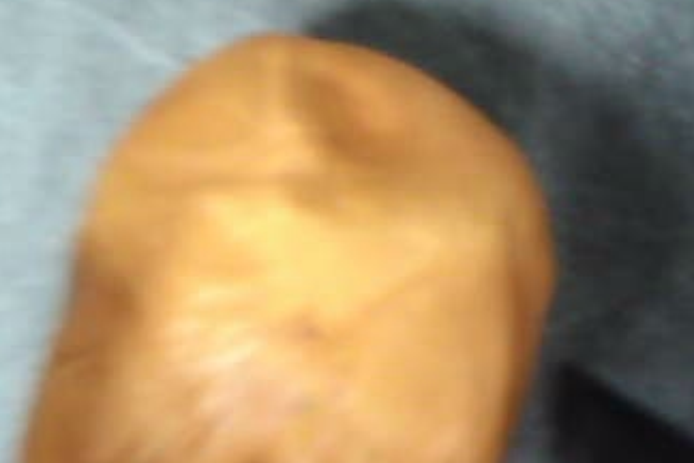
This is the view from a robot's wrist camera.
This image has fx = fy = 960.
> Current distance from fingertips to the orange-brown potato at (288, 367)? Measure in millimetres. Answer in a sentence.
The gap from the gripper tips to the orange-brown potato at (288, 367) is around 38 millimetres.
